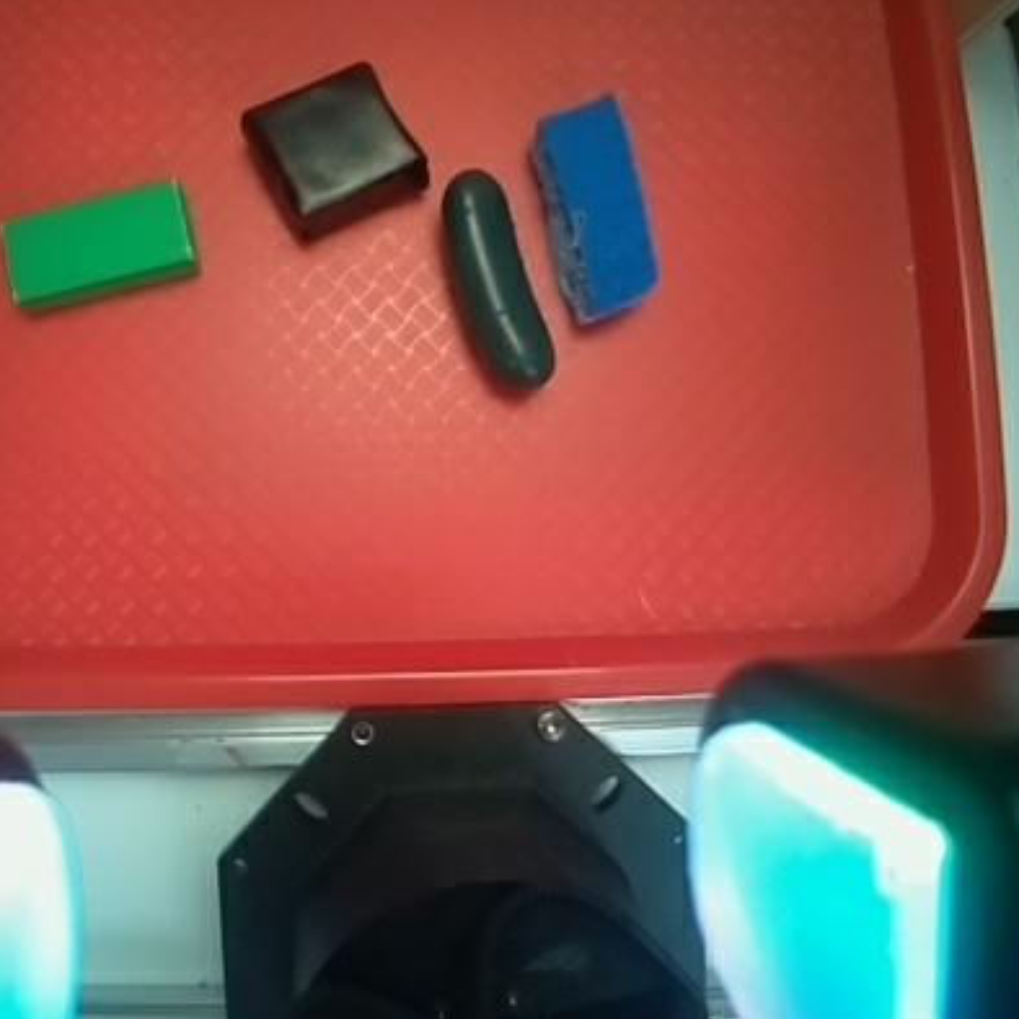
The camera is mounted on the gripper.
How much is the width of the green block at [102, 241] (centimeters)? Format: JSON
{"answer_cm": 3.2}
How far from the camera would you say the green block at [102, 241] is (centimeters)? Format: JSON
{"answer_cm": 27.8}
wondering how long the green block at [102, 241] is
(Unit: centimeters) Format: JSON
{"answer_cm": 6.2}
